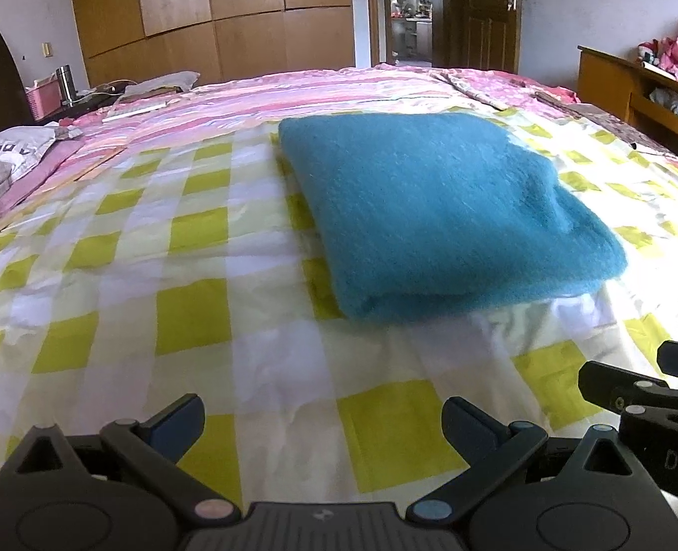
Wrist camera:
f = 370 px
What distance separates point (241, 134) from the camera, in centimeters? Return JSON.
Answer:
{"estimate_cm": 54.0}
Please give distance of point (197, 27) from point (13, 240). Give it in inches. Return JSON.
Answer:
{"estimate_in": 78.2}
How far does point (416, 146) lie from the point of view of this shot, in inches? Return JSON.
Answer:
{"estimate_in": 10.5}
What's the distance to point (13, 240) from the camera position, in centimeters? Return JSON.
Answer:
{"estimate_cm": 34.9}
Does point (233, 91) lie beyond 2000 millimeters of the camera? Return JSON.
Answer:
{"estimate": false}
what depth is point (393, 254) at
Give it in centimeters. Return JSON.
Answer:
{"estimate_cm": 19.9}
